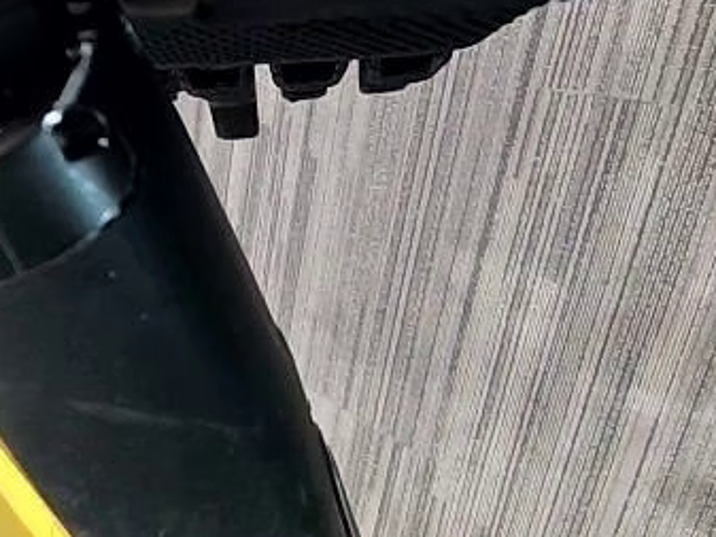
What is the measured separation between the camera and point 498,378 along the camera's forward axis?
758 millimetres

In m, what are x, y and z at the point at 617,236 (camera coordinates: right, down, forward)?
(0.235, -0.032, 0.660)

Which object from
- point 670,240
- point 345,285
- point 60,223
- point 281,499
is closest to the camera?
point 60,223

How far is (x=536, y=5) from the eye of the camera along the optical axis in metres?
0.073

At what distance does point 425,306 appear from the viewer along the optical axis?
79.1 cm

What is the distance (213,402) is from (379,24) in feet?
0.164

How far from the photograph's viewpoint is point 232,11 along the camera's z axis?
6.7cm

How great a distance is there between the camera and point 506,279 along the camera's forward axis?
0.729 metres

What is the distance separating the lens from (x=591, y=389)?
0.701 meters

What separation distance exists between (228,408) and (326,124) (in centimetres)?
77.3

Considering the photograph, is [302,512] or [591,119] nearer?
[302,512]

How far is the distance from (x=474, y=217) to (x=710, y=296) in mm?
219

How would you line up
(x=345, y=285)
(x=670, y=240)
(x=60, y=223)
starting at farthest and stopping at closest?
(x=345, y=285), (x=670, y=240), (x=60, y=223)

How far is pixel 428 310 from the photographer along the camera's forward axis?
790mm

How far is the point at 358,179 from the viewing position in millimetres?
813

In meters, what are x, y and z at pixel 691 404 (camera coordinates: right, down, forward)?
(0.290, 0.119, 0.653)

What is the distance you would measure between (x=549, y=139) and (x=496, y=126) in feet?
0.181

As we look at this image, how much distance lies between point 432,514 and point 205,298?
820mm

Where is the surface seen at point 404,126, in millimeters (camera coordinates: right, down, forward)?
(52, -166, 763)

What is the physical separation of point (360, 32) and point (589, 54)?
24.78 inches

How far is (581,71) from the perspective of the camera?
2.129 feet

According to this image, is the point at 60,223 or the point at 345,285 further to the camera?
the point at 345,285

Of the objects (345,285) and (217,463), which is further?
(345,285)
